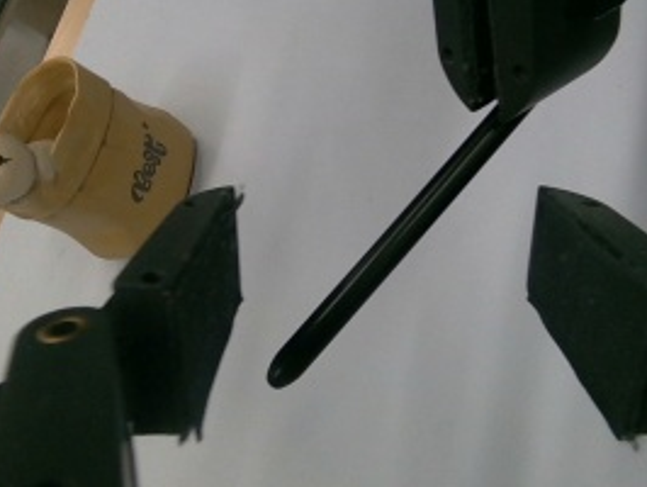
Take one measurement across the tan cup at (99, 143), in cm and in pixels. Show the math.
Physical span: about 6.9 cm
Edges: (54, 225), (126, 97)
Span in pixels = sqrt((126 - 54)^2 + (225 - 97)^2) = 147 px
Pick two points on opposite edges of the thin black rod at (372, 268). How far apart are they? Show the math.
Physical span: about 6.3 cm
Edges: (271, 384), (502, 120)
Span in pixels = sqrt((502 - 271)^2 + (384 - 120)^2) = 351 px
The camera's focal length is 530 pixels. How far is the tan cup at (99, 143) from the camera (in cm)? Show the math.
Depth = focal length * physical span / span in pixels = 530 * 6.9 / 147 = 24.9 cm
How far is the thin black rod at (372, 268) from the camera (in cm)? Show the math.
Depth = focal length * physical span / span in pixels = 530 * 6.3 / 351 = 9.5 cm
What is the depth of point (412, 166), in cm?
21.8
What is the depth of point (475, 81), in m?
0.10
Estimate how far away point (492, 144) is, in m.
0.10
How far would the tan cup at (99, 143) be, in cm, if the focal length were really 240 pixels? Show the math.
Depth = focal length * physical span / span in pixels = 240 * 6.9 / 147 = 11.3 cm
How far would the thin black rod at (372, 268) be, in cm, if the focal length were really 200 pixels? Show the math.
Depth = focal length * physical span / span in pixels = 200 * 6.3 / 351 = 3.6 cm
